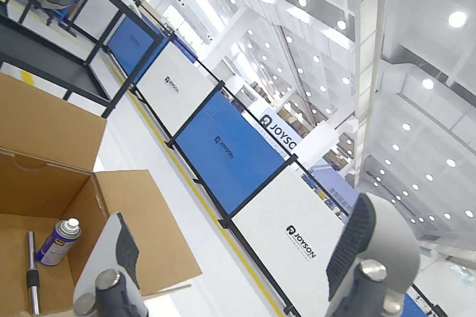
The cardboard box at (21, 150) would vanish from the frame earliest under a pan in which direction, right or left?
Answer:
right
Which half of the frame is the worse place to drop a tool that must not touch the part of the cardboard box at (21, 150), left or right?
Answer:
left
